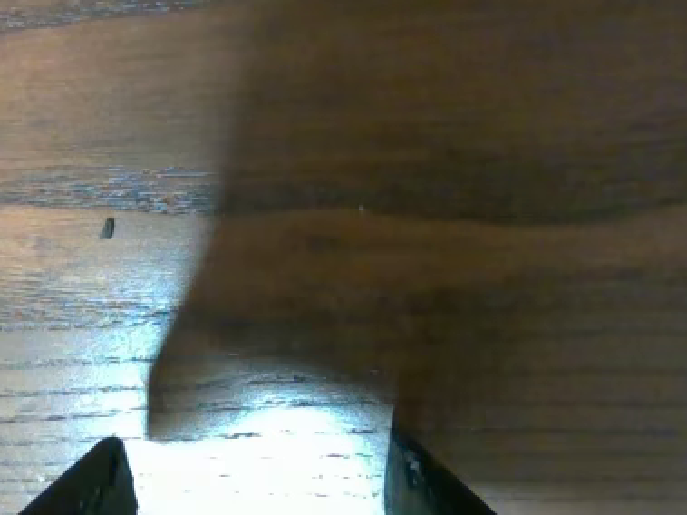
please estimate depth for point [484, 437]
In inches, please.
3.9 inches

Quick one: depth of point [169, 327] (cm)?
9.5 centimetres

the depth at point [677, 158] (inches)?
3.4 inches

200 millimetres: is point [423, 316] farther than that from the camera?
Nope

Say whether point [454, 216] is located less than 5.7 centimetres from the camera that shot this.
Nope

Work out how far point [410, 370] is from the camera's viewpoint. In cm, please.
9.5 centimetres

